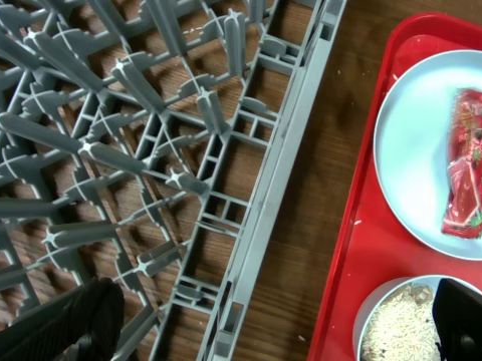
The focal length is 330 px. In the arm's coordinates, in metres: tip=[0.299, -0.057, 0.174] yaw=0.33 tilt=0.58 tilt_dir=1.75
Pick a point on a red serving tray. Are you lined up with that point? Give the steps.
Red serving tray: pixel (382, 255)
Spot straight below the gripper: (261, 259)
Error right in the picture ≈ 0.111 m
Error up in the picture ≈ -0.009 m
Picture right, in the arm's axes = (cos(yaw), sin(yaw)) = (cos(0.33), sin(0.33)) = (0.946, 0.324)
Picture up, in the arm's axes = (-sin(yaw), cos(yaw)) = (-0.324, 0.946)
Move = error right × picture right + error up × picture up = 0.111 × (0.946, 0.324) + (-0.009) × (-0.324, 0.946) = (0.108, 0.027) m
Goal = tip + move = (0.299, -0.057) + (0.108, 0.027) = (0.407, -0.030) m
Length of the move = √(0.108² + 0.027²) = 0.111 m
Lined up (within 0.02 m)? 0.111 ≥ 0.02, so no
